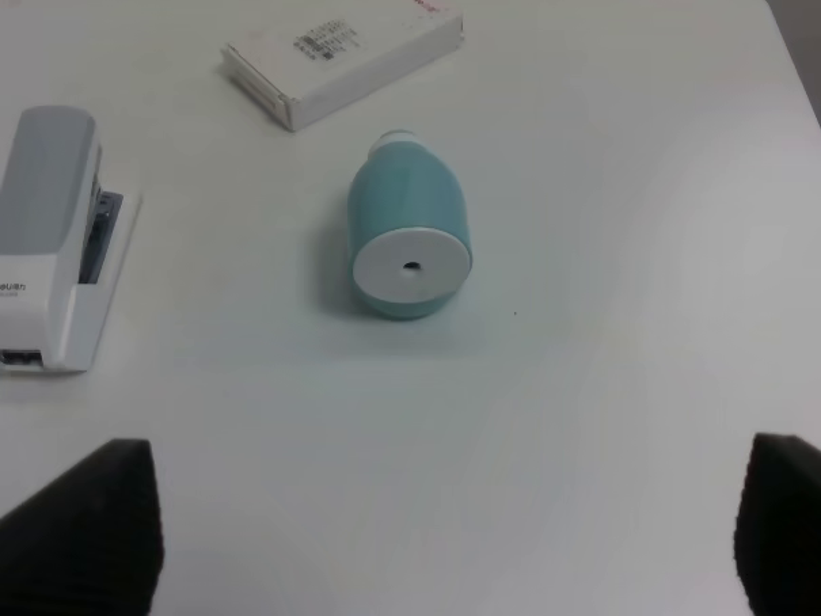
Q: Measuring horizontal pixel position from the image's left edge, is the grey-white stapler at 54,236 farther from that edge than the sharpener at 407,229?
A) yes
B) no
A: B
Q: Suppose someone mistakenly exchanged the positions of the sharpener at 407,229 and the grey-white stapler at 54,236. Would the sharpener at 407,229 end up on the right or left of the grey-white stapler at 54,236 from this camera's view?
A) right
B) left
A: B
